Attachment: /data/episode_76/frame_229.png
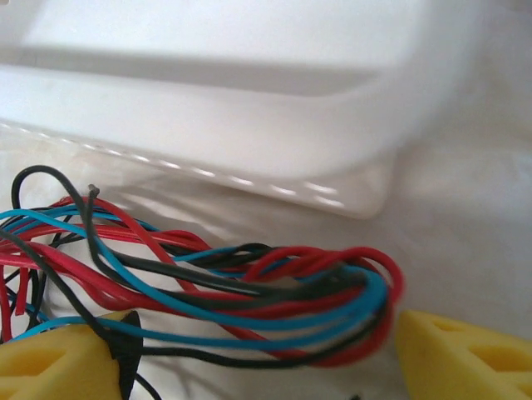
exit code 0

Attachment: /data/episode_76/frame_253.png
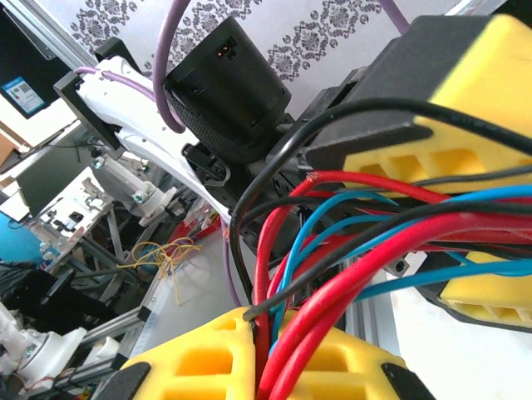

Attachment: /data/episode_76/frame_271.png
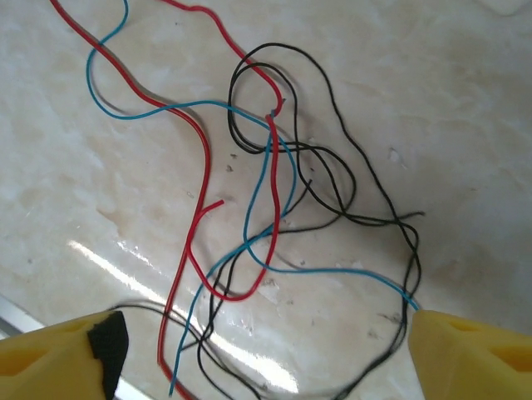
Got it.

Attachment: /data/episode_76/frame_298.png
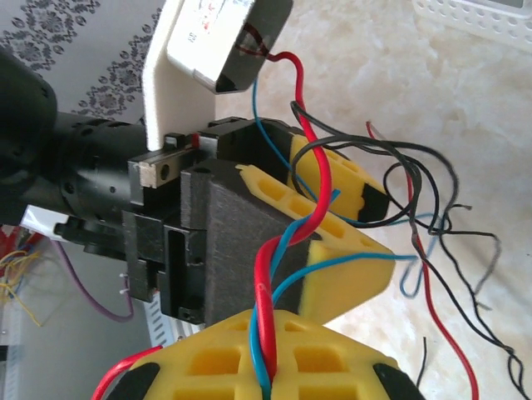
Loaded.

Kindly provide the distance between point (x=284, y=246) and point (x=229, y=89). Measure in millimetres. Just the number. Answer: 70
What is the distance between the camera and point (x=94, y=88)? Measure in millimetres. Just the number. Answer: 571
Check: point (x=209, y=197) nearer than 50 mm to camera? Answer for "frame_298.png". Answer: no
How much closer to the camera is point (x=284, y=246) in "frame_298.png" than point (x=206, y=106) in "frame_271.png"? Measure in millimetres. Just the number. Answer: 119
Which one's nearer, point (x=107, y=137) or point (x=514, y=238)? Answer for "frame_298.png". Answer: point (x=107, y=137)
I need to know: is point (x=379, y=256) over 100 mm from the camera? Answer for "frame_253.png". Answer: no
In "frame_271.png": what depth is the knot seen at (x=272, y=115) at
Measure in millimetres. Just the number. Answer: 198
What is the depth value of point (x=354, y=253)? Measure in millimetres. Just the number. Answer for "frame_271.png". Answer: 205
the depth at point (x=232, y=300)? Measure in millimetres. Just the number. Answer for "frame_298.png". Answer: 112
